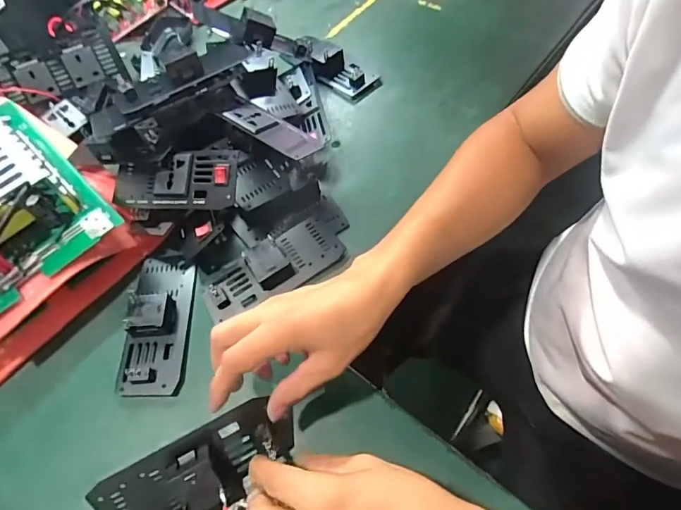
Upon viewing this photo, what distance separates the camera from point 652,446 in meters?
0.365

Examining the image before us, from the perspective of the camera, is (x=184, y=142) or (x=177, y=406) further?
(x=184, y=142)

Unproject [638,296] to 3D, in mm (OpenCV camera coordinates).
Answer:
(225, 32, 327)

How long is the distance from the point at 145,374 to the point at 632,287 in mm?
401

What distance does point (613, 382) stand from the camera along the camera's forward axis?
0.352 meters

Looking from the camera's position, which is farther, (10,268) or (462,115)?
(462,115)

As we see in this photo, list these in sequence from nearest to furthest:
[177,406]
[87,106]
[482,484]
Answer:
[482,484], [177,406], [87,106]

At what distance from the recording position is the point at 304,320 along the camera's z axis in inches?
11.94

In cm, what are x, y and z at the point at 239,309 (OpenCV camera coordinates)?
(-9.7, 5.2, 41.4)

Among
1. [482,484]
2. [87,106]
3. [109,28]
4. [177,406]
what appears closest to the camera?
[482,484]

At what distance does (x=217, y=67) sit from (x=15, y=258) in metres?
0.259

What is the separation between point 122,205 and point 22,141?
0.383 ft

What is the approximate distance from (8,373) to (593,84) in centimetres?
54.0

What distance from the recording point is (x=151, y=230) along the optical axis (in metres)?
0.435

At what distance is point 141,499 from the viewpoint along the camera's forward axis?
318mm

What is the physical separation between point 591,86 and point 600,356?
21.4cm

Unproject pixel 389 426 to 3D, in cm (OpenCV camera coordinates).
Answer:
(4.1, 14.3, 36.1)

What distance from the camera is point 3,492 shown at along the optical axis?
347 millimetres

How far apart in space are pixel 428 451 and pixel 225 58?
424mm

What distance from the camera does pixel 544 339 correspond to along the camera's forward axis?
44.6cm

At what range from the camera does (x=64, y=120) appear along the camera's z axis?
1.702 feet

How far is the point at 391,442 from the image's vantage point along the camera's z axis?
0.356 m
